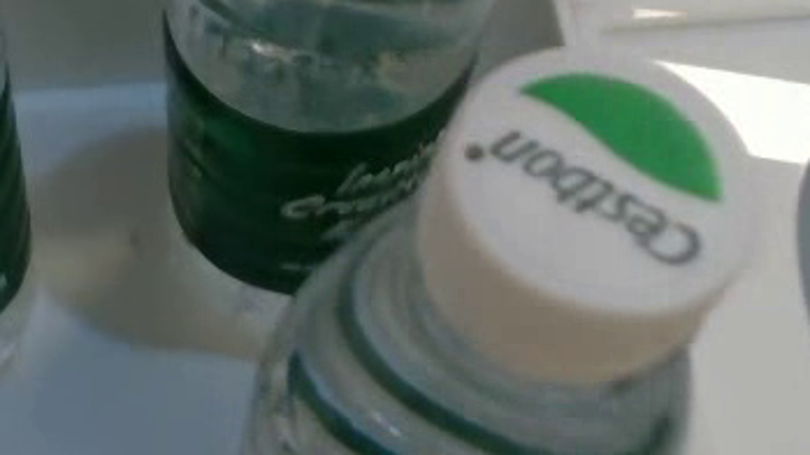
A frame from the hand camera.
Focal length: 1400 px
(1) Tell me how wide the cap at (588, 205) is. Give it in centimeters. Roughly is fine. Tell me briefly.
Solution: Edge to edge, the cap at (588, 205) spans 3 cm.
(2) How far into the scene is the cap at (588, 205), counting from the camera? Give it in centimeters. Roughly is fine. Tell me briefly.
Solution: From the viewpoint of this photo, the cap at (588, 205) is 14 cm away.
